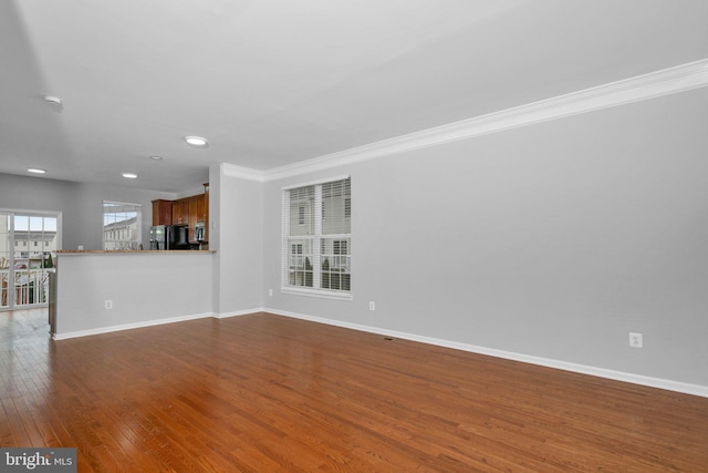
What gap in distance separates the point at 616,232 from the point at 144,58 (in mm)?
4084

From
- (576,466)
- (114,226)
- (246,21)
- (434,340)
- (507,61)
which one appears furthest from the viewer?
(114,226)

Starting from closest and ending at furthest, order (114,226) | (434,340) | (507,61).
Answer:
(507,61) < (434,340) < (114,226)

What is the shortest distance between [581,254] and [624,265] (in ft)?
1.07

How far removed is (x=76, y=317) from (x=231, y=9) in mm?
4505

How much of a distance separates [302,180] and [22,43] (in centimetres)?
367

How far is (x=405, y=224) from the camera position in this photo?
14.6 ft

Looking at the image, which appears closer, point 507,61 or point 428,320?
point 507,61

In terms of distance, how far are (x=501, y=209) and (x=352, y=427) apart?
8.59 feet

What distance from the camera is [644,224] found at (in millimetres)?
2932

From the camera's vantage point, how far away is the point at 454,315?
3992 mm

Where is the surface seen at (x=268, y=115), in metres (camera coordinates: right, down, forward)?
(-0.92, -1.29, 3.72)

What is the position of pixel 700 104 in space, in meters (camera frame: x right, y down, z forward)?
(2.73, -1.03, 2.73)

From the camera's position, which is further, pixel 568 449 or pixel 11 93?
pixel 11 93

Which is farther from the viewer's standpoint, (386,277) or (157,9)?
(386,277)

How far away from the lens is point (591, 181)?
3.17 m

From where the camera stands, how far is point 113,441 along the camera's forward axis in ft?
6.71

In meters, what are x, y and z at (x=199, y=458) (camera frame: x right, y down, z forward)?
(-0.84, 1.21, 1.89)

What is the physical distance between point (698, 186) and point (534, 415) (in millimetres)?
2216

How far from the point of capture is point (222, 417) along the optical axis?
7.73ft

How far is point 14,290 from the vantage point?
654 cm

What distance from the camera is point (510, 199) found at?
3627mm

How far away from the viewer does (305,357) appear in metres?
3.66
